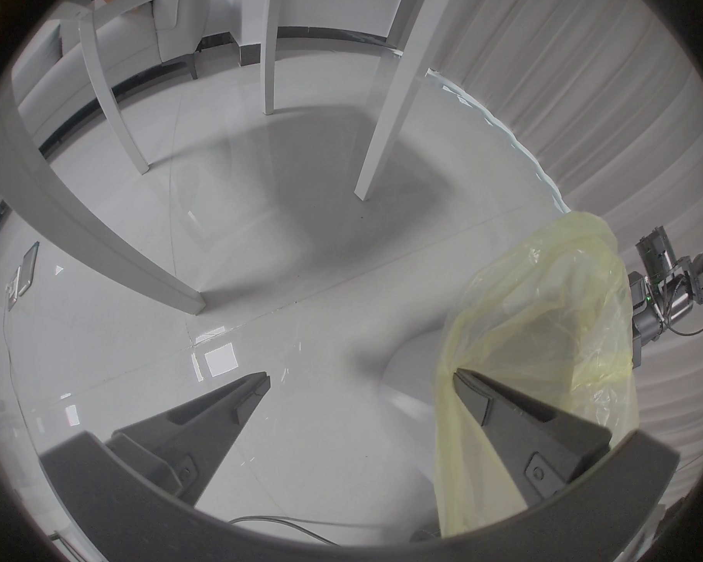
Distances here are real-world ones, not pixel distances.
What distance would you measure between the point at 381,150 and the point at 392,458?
44.7 centimetres

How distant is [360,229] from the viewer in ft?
1.107

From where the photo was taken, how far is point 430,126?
1.792 feet

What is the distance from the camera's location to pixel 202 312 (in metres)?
0.240

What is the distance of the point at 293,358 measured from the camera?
251 mm

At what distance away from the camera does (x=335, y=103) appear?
1.548 feet

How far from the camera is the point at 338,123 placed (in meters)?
0.435

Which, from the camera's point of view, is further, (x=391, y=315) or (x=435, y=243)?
(x=435, y=243)

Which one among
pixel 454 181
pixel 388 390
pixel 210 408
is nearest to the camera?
pixel 210 408

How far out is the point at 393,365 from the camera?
0.275 meters

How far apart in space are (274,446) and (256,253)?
0.270 m

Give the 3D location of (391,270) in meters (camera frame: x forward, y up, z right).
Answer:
(0.325, 0.017, 0.065)

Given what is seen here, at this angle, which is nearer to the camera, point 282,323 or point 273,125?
point 282,323

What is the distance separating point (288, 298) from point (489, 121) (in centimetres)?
140.5

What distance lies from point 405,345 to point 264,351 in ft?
0.660

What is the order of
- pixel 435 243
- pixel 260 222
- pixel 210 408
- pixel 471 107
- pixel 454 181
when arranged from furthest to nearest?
pixel 471 107, pixel 454 181, pixel 435 243, pixel 260 222, pixel 210 408

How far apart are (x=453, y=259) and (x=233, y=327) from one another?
392 mm

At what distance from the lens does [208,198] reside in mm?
294

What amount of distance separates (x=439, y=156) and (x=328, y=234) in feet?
1.419

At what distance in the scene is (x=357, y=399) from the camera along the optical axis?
0.251m

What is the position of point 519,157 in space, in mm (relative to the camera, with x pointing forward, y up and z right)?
(720, 630, 862)

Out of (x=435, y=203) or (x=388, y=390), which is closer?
(x=388, y=390)

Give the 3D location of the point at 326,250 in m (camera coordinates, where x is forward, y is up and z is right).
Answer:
(0.312, 0.048, -0.039)
